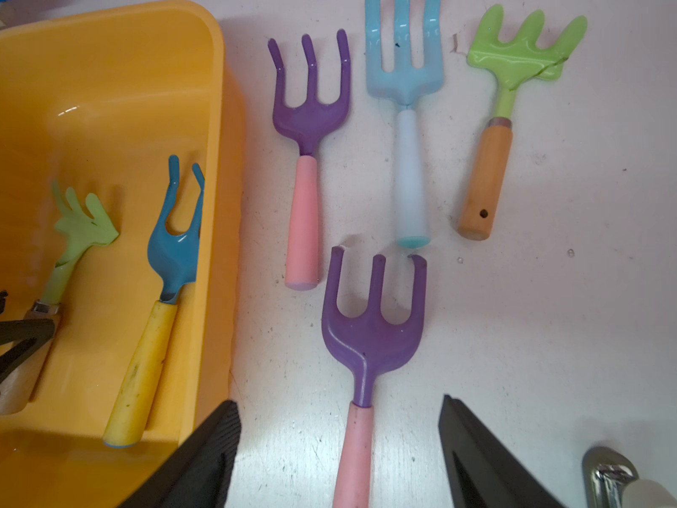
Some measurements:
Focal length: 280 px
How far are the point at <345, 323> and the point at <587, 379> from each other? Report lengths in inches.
6.8 inches
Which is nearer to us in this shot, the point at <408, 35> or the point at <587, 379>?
the point at <587, 379>
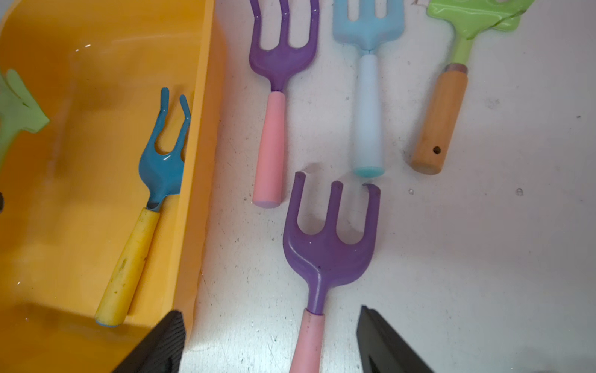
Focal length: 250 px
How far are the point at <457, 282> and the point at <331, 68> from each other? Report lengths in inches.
8.2 inches
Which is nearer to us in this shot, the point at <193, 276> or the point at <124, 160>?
the point at <193, 276>
